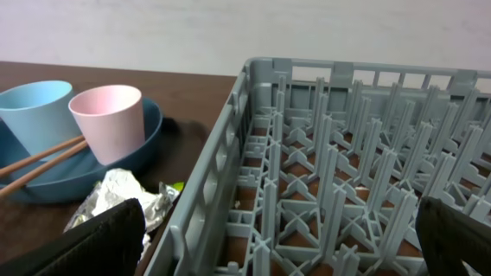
> Work out how far the gripper fingertips are from the cups. In centimeters, please. Round it.
27
